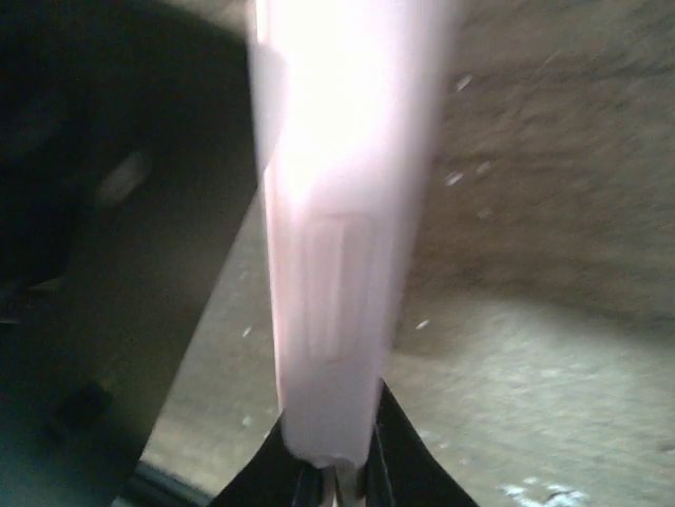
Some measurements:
Need the farther of point (251,324) and point (552,481) from the camera.

point (251,324)

How far away from the viewer does point (262,365) sit? In millimeters, please.

183 mm

Find the depth of point (467,303). In millimeters, please.

131 mm

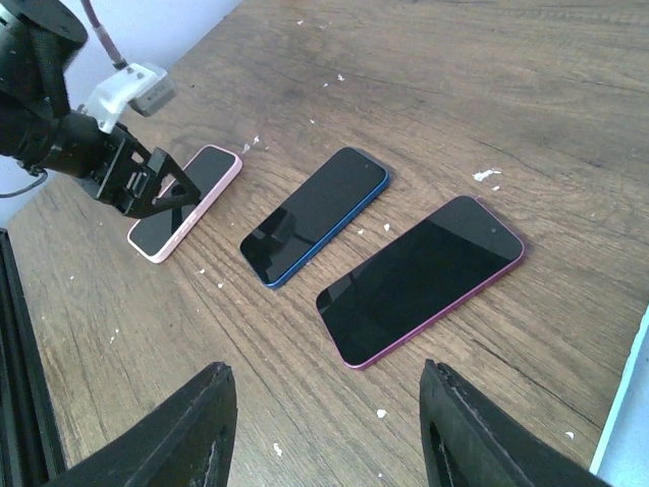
Need the farther of point (392,169) and point (451,271) from the camera.

point (392,169)

How far away from the viewer does point (555,217) sit? In millimeters, please.

276 mm

Find the depth of point (250,167). In millimeters, please.

452 mm

